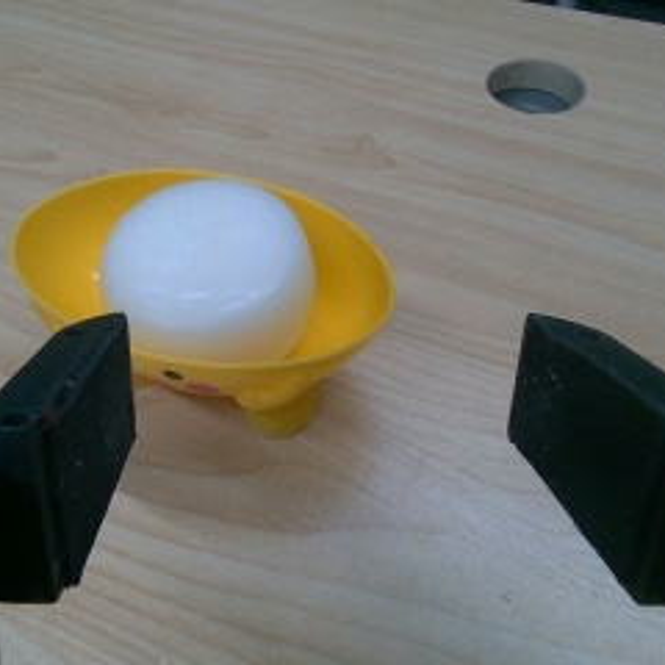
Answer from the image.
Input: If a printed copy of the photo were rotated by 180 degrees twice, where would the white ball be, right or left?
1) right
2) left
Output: 2
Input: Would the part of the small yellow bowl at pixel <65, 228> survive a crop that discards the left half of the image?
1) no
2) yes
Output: 1
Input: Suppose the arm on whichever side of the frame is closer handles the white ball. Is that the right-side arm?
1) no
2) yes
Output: 1
